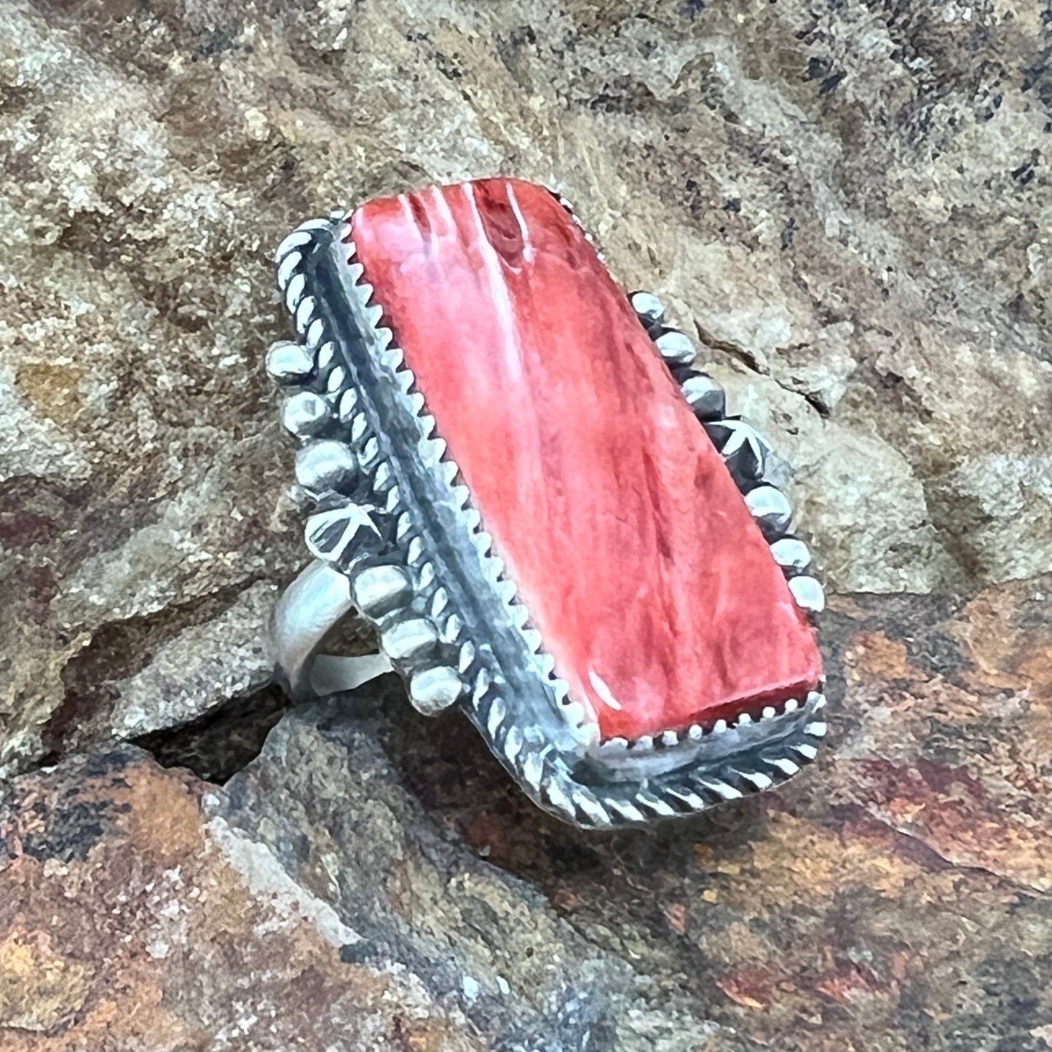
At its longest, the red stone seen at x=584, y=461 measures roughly 3.0 cm.
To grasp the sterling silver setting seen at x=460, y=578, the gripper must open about 2.5 cm.
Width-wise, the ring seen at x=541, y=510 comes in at 2.6 cm.
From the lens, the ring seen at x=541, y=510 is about 8.9 cm away.
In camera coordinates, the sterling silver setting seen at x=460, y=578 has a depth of 9.0 cm.
